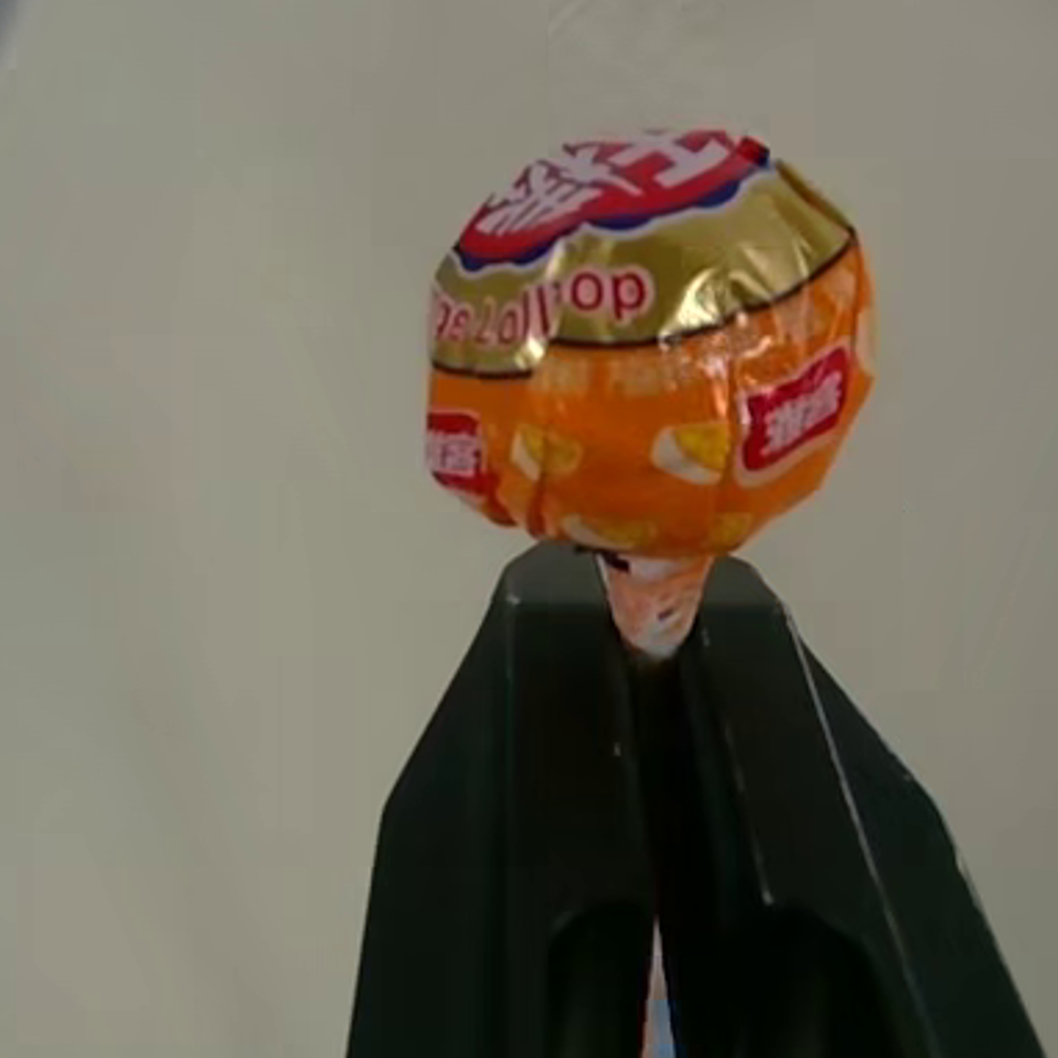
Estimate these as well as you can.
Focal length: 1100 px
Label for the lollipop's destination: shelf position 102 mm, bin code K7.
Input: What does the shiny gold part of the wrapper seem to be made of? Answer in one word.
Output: Foil
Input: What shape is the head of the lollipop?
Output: The head of the lollipop is round, like a ball.
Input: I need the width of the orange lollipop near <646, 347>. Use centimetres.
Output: 2.8cm
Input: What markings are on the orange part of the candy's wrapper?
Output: It has small yellow and white shapes and red labels with white characters.
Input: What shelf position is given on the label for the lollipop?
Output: The shelf position on the label is 102 mm.
